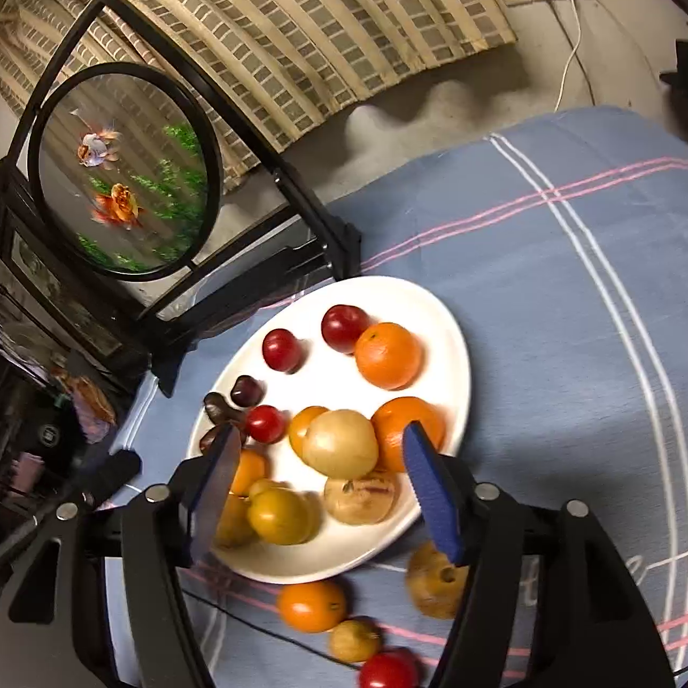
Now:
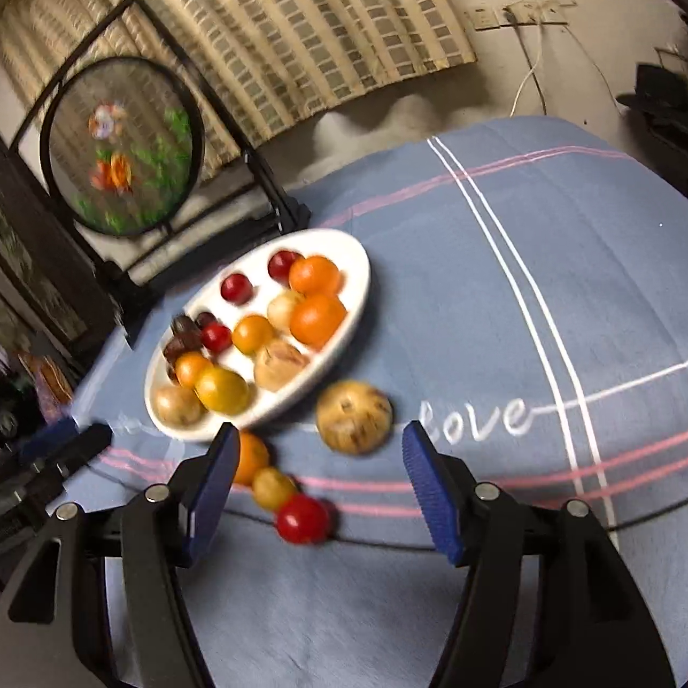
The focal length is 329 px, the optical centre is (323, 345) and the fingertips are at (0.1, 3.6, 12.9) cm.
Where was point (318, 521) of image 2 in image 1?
[406, 686]
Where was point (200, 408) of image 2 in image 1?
[252, 532]
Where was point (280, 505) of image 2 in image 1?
[361, 662]
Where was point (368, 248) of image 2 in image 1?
[451, 302]
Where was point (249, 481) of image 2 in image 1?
[322, 629]
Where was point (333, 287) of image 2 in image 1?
[414, 369]
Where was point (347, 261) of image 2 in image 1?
[426, 327]
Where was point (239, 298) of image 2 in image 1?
[286, 364]
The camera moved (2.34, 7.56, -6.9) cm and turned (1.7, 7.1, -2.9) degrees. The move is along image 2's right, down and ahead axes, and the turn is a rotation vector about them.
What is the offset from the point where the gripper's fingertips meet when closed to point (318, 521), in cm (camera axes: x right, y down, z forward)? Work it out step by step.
Match in image 1: (406, 686)
Lens distortion: too large to triangulate
Depth by eye ~ 15.5 cm
Right of the camera ~ -0.3 cm
Down from the camera ~ 9.3 cm
From the fingertips = (right, down, depth) - fingertips = (-0.3, 9.3, 15.5) - (0.1, 3.6, 12.9) = (-0.4, 5.7, 2.6) cm
Would the fingertips close on that exact spot? no
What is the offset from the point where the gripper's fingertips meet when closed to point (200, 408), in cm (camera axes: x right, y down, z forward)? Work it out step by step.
Match in image 1: (252, 532)
Lens distortion: too large to triangulate
Depth by eye ~ 26.6 cm
Right of the camera ~ -10.6 cm
Down from the camera ~ 5.4 cm
From the fingertips = (right, down, depth) - fingertips = (-10.6, 5.4, 26.6) - (0.1, 3.6, 12.9) = (-10.7, 1.8, 13.7) cm
Would the fingertips close on that exact spot? no
